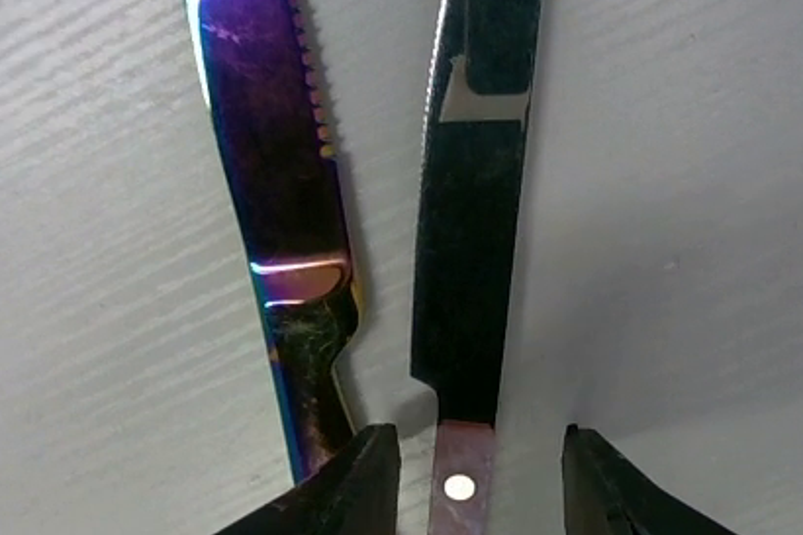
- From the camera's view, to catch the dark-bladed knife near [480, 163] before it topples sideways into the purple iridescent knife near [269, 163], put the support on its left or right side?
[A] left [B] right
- A
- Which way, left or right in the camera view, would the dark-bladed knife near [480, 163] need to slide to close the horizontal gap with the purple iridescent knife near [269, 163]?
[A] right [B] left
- B
